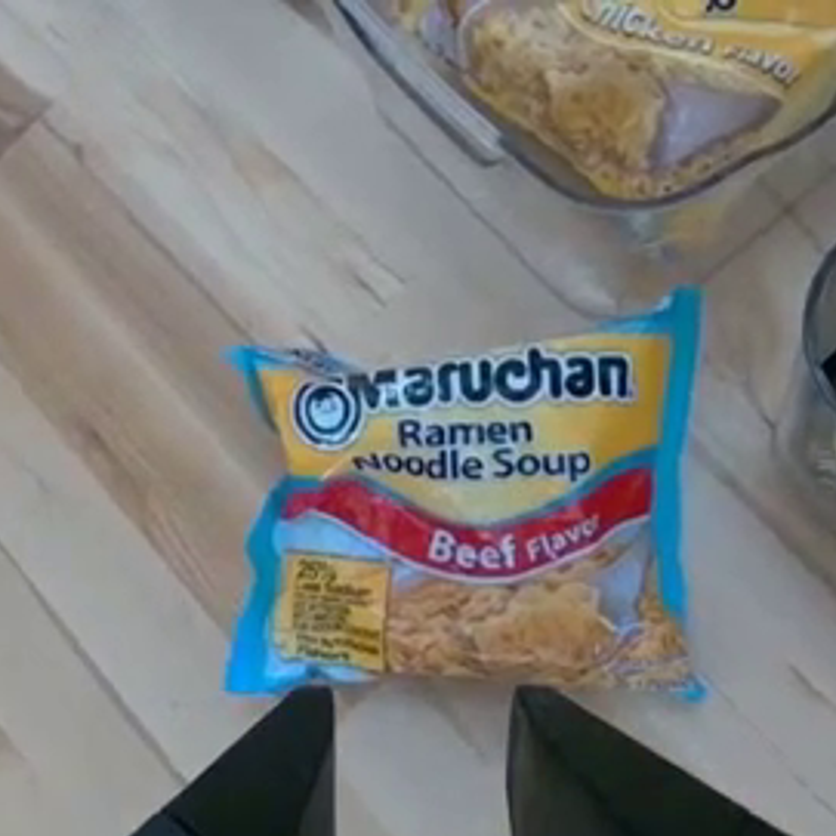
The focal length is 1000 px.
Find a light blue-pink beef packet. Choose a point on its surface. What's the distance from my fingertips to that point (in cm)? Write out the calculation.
Where the fingertips would meet: pixel (430, 736), depth ≈ 10.9 cm
Light blue-pink beef packet: pixel (470, 516), depth ≈ 28.0 cm
Ahead = object depth - fingertip depth = 28.0 - 10.9 = 17.1 cm
Right of the fingertips ≈ 2.8 cm
Down from the fingertips ≈ -3.2 cm
Straight-line distance = √(ahead² + right² + down²) = √(17.1² + 2.8² + (-3.2)²) = 17.6 cm
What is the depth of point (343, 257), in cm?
36.0
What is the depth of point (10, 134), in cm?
40.3
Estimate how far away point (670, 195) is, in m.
0.298
